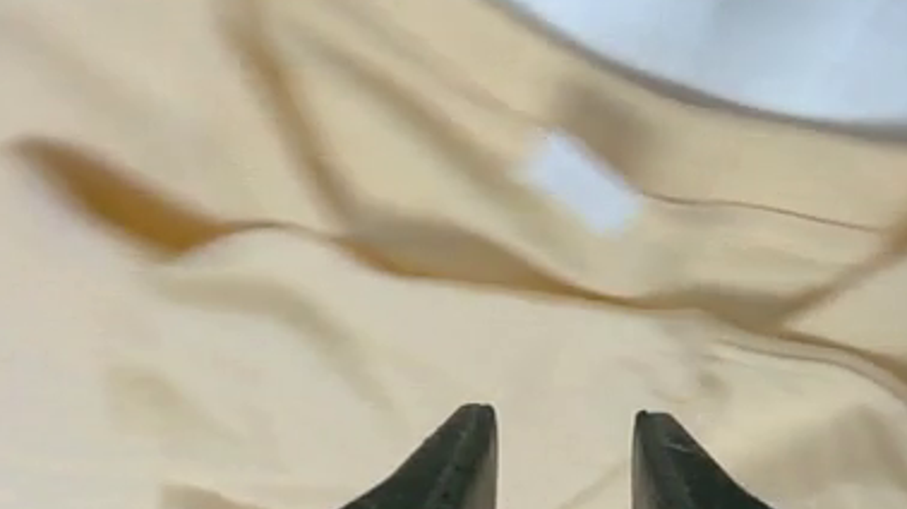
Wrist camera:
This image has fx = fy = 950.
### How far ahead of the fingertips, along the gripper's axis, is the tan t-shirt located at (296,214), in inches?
3.7

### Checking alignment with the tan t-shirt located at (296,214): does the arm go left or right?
left

